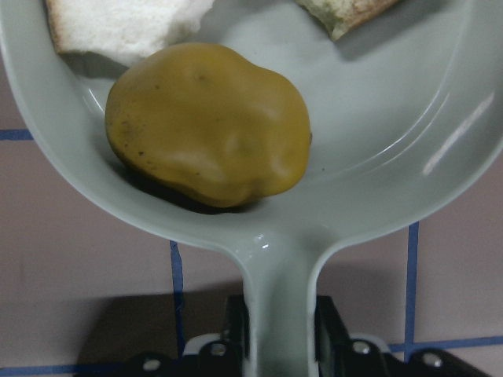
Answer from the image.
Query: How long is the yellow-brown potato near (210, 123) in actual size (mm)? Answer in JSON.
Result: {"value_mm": 89}
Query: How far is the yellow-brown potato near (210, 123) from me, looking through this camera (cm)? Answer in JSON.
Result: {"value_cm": 14.2}
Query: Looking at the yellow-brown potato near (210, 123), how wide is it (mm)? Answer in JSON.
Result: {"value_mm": 61}
